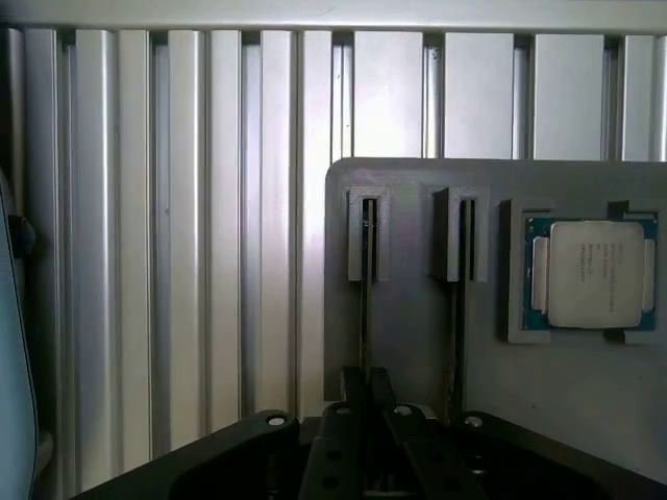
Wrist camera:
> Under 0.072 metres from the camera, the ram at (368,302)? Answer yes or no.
no
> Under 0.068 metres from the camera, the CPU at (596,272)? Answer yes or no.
no
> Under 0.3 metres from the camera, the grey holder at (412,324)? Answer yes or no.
yes
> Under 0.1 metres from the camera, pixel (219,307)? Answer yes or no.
no
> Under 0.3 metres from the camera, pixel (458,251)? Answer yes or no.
yes
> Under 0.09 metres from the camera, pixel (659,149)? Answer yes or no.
no
